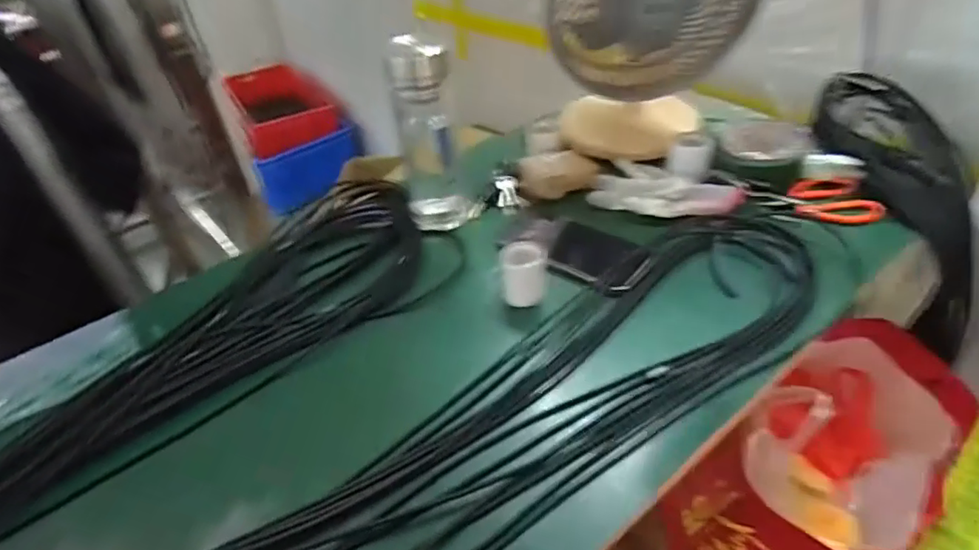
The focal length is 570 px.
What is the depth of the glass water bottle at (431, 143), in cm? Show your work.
Edge pixels: (412, 32), (447, 230)
True size ≈ 21.8 cm
Size in pixels = √((447 − 412)² + (230 − 32)²) = 201 px
Distance = focal length × true size ÷ size in pixels = 570 × 21.8 ÷ 201 = 61.8 cm
